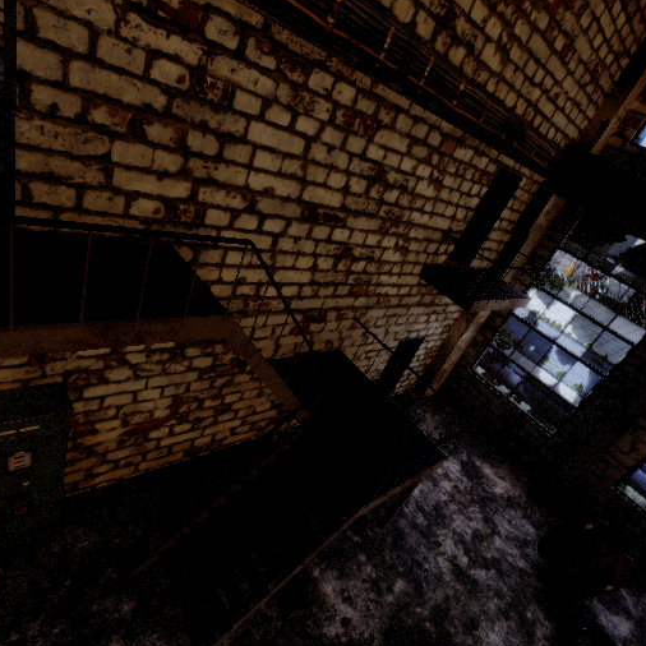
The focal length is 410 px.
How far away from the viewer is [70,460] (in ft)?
19.0

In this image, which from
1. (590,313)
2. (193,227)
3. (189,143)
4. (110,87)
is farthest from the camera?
(590,313)

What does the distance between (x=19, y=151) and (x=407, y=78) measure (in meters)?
4.39

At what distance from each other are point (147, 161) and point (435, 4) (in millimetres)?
3931

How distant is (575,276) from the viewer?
44987 millimetres

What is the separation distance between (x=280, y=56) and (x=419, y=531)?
8.27 m

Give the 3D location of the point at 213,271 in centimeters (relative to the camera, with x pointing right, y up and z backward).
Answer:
(-142, 66, -540)

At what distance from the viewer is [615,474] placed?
954 cm

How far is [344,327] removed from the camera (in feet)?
26.6

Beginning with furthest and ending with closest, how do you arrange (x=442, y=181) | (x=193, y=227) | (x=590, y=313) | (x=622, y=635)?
1. (x=590, y=313)
2. (x=622, y=635)
3. (x=442, y=181)
4. (x=193, y=227)

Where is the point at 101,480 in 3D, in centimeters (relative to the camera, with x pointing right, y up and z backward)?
(-351, -252, -644)

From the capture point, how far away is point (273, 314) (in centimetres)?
661

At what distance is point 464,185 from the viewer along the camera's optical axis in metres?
7.73

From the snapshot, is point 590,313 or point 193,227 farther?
point 590,313

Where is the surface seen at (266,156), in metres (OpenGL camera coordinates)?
(-0.66, 1.93, -4.90)

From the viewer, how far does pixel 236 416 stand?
7682 mm

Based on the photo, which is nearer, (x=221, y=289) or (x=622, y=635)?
(x=221, y=289)

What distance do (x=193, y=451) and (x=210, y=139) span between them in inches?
213

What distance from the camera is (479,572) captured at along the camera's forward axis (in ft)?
25.5

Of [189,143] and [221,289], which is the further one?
[221,289]

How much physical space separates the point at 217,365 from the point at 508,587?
712 centimetres

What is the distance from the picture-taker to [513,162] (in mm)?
8329

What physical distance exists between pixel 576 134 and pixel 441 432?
26.0 ft
